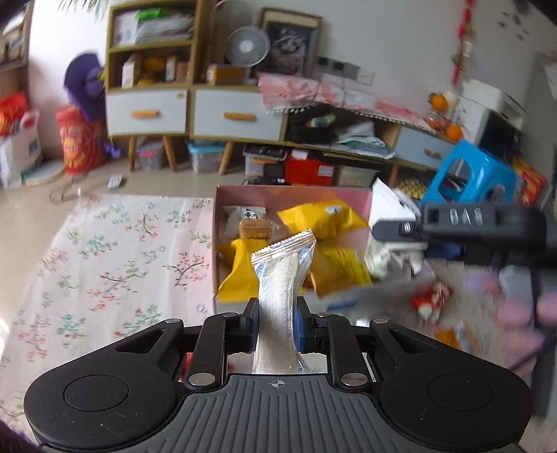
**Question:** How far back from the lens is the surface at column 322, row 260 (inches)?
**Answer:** The surface at column 322, row 260 sits about 10.4 in away.

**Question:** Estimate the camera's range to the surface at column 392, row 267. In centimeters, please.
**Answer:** Maybe 26.7 cm.

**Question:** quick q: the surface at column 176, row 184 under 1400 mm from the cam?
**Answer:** Yep.

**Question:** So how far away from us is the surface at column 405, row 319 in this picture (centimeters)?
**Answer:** Roughly 27.5 cm.

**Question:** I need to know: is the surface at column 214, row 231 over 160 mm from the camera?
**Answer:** Yep.

